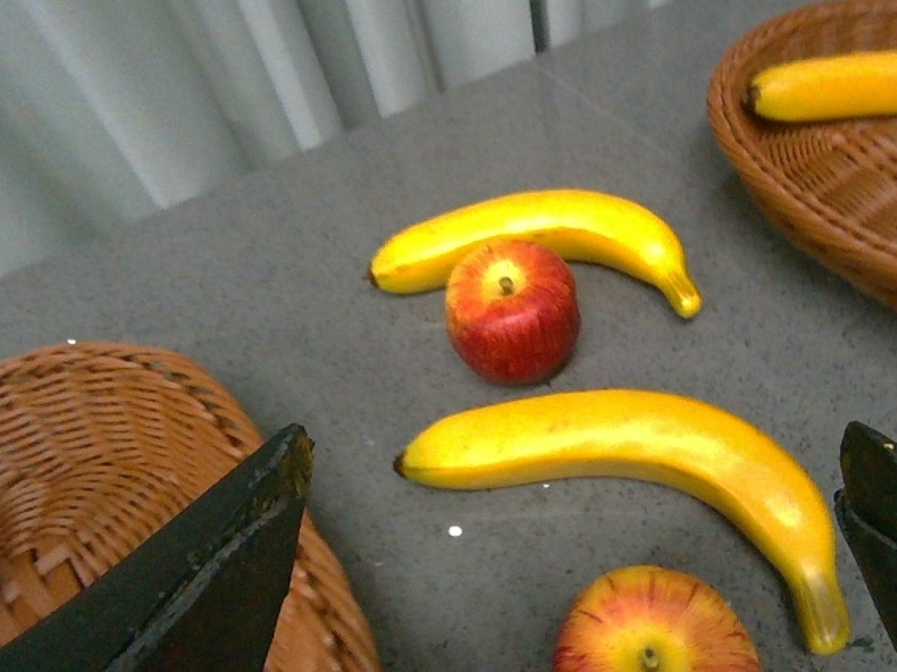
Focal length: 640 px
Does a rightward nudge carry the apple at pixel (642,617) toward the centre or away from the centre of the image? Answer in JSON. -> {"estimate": "away from the centre"}
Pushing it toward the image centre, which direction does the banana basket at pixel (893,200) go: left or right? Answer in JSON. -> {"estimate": "left"}
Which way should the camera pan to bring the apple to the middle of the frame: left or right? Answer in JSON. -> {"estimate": "right"}
